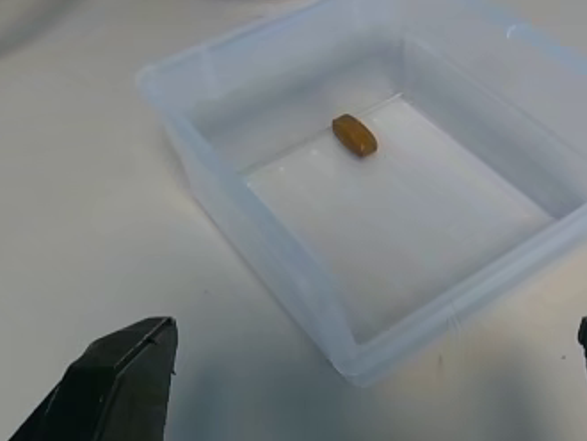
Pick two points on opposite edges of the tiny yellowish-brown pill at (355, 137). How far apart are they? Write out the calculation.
Real size ≈ 1.7 cm
Opposite edges: (337, 119), (373, 155)
Size in the image = √((373 - 337)² + (155 - 119)²) = 51 px
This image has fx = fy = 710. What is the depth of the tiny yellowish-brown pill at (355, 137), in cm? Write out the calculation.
Distance from the camera = focal length × real size / size in the image = 710 × 1.7 / 51 = 23.7 cm
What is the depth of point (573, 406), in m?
0.180
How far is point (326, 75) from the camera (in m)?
0.240
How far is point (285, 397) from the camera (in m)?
0.190
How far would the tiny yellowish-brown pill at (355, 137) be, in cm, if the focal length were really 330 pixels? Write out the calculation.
Distance from the camera = focal length × real size / size in the image = 330 × 1.7 / 51 = 11.0 cm
